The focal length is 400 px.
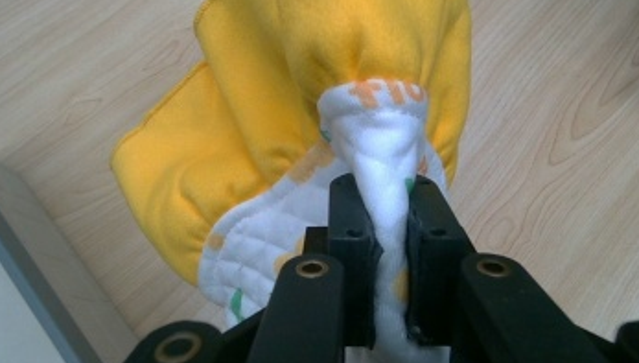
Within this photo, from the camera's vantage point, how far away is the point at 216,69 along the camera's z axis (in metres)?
0.145

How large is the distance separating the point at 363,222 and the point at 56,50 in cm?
34.7

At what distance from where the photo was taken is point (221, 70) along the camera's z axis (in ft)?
0.469

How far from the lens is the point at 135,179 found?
18.0 centimetres

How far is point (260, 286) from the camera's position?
13.0cm

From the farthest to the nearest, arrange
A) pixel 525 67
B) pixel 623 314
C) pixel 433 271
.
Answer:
pixel 525 67, pixel 623 314, pixel 433 271

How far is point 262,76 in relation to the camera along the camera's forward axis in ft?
0.430

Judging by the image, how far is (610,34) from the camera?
0.308 m

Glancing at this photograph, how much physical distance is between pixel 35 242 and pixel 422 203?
0.207 m

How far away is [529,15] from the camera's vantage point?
0.318m

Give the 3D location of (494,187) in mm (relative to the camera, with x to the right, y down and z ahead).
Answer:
(120, 4, 267)

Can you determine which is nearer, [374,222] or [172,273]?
[374,222]

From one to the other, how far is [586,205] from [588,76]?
0.349 feet

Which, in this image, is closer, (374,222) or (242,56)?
(374,222)

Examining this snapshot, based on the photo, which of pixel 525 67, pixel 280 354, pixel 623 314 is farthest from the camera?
pixel 525 67

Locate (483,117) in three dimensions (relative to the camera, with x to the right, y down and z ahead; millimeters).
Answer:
(120, -47, 287)

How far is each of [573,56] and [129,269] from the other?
1.176ft

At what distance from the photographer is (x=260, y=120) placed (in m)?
0.133

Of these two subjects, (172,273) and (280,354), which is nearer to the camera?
(280,354)

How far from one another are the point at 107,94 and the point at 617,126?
38.0 centimetres

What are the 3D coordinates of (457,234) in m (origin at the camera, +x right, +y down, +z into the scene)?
(0.027, 0.010, 0.076)

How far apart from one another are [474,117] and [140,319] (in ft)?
0.859

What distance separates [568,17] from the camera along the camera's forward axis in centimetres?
31.5
